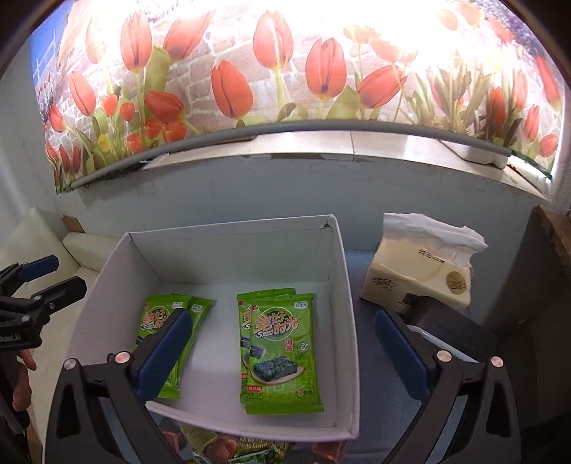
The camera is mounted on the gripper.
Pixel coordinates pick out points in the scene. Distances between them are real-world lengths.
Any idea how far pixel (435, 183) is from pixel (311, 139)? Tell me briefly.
About 245 millimeters, straight-line.
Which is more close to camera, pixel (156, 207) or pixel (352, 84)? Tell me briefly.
Closer: pixel (352, 84)
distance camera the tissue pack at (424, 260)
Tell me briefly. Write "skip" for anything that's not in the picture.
Depth: 213 millimeters.
